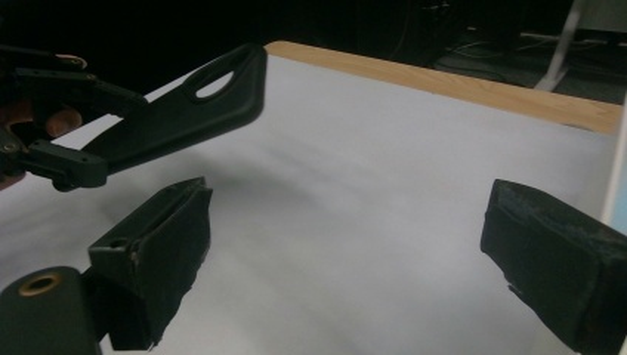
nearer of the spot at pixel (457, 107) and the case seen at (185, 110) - the case seen at (185, 110)
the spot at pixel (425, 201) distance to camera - 27.8 cm
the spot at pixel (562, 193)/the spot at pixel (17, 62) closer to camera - the spot at pixel (17, 62)
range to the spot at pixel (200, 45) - 122.4 cm
